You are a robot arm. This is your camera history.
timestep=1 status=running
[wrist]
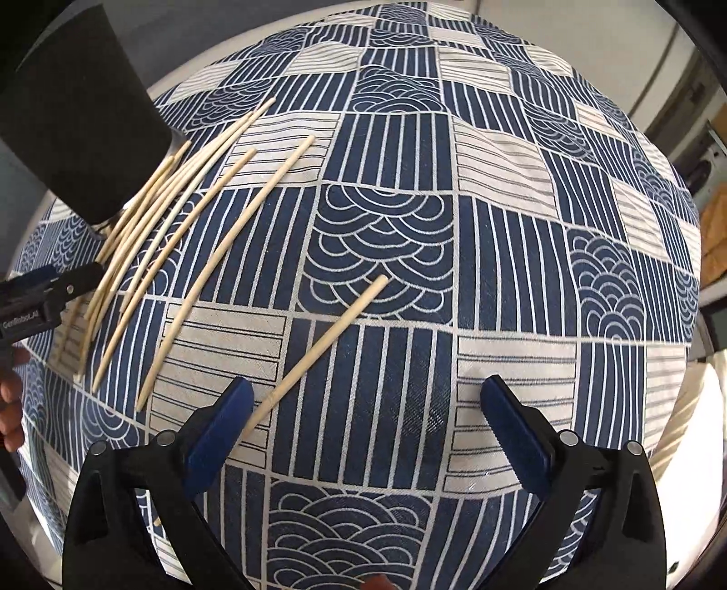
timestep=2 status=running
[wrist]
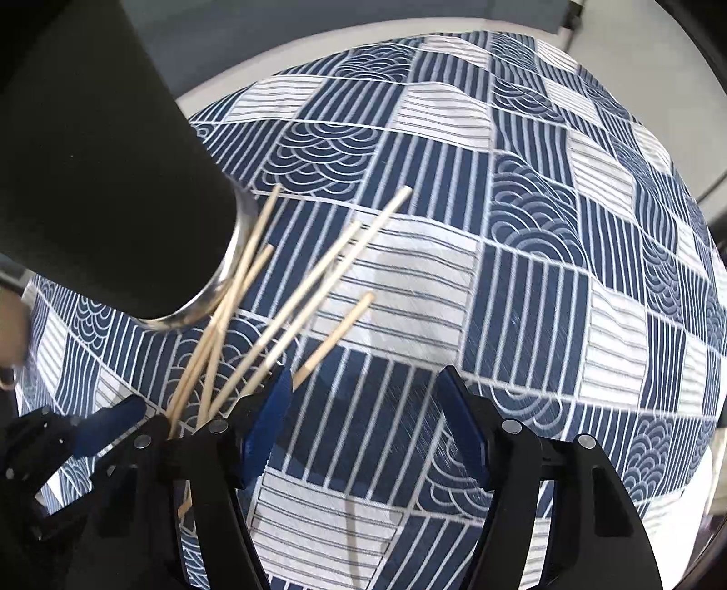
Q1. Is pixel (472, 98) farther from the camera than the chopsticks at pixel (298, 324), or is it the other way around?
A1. It's pixel (472, 98).

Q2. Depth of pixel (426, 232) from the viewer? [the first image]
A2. Approximately 13.4 cm.

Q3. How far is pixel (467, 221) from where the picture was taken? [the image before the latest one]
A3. Maybe 13.5 cm.

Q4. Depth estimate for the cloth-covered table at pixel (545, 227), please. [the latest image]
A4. I'd say 14.3 cm.

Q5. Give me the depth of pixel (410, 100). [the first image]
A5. About 16.7 cm.

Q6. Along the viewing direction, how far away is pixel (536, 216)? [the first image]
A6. That's 13.7 cm.

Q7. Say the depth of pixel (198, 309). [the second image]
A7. The depth is 13.6 cm.

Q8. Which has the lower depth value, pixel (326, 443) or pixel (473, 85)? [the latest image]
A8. Pixel (326, 443), it seems.

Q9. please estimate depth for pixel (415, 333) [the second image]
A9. Somewhere near 13.1 cm.

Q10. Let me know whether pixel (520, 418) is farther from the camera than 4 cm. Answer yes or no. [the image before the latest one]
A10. Yes

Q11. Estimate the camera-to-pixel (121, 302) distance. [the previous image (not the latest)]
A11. Looks like 12.9 cm.

